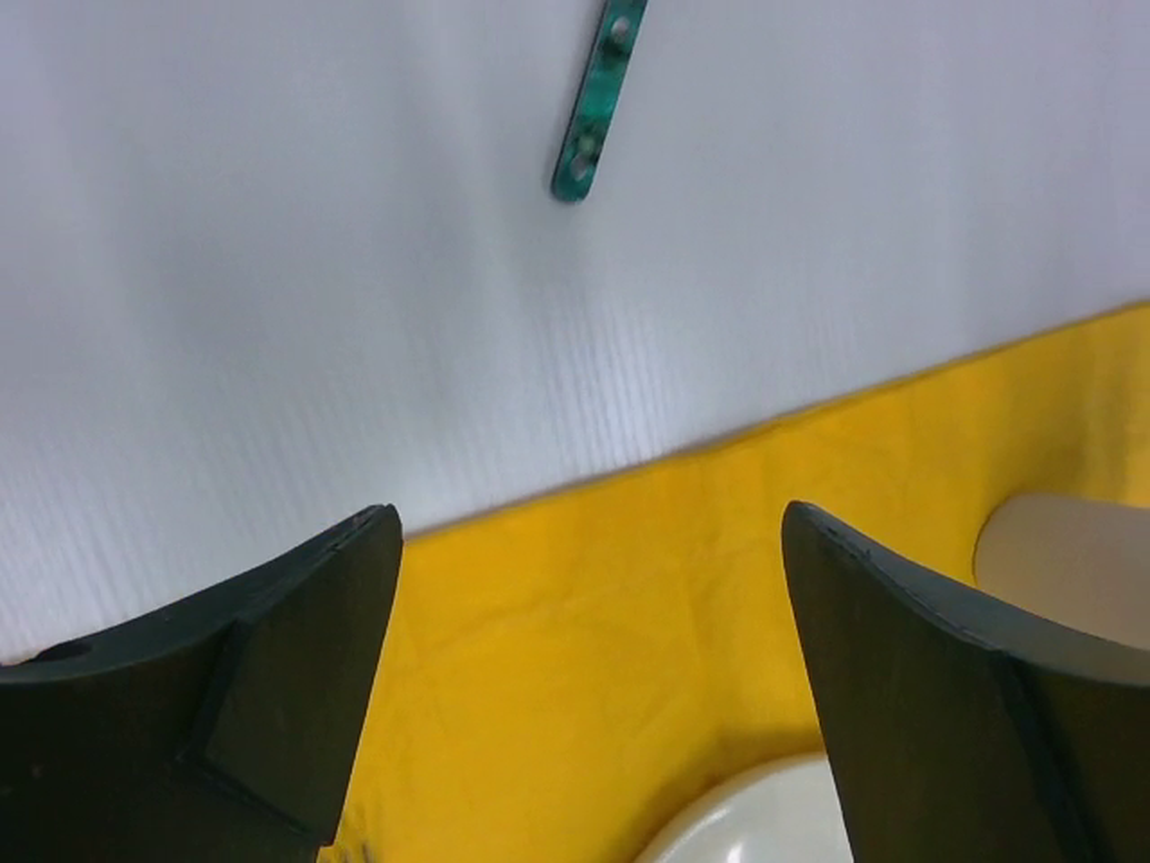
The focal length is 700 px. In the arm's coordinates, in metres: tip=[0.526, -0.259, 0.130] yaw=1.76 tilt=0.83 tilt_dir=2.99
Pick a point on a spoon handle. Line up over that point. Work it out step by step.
Spoon handle: at (593, 108)
Where the gripper would land: (492, 459)
Offset right in the image: about 0.034 m
Offset up in the image: about 0.117 m
Image right, in the arm's axes = (cos(yaw), sin(yaw)) = (cos(1.76), sin(1.76)) = (-0.188, 0.982)
Image up, in the arm's axes = (-sin(yaw), cos(yaw)) = (-0.982, -0.188)
Move = offset right * image right + offset up * image up = 0.034 * (-0.188, 0.982) + 0.117 * (-0.982, -0.188) = (-0.121, 0.011) m
Goal = tip + move = (0.526, -0.259) + (-0.121, 0.011) = (0.405, -0.248) m
Distance to move = sqrt((-0.121)^2 + 0.011^2) = 0.121 m
Lined up already (within 0.02 m)? 0.121 >= 0.02, so no
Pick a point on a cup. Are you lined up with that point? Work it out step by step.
Cup: at (1070, 558)
Where the gripper would land: (492, 459)
Offset right in the image: about 0.236 m
Offset up in the image: about -0.049 m
Image right, in the arm's axes = (cos(yaw), sin(yaw)) = (cos(1.76), sin(1.76)) = (-0.188, 0.982)
Image up, in the arm's axes = (-sin(yaw), cos(yaw)) = (-0.982, -0.188)
Move = offset right * image right + offset up * image up = 0.236 * (-0.188, 0.982) + (-0.049) * (-0.982, -0.188) = (0.004, 0.241) m
Goal = tip + move = (0.526, -0.259) + (0.004, 0.241) = (0.530, -0.018) m
Distance to move = sqrt(0.004^2 + 0.241^2) = 0.241 m
Lined up (within 0.02 m)? 0.241 >= 0.02, so no
